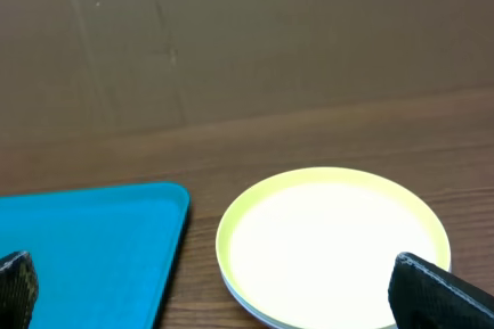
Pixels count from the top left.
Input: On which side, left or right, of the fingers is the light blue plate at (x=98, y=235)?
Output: left
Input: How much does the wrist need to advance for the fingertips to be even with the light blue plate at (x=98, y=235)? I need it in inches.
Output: 10.3
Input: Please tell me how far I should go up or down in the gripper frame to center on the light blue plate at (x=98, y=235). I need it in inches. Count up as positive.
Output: -8.1
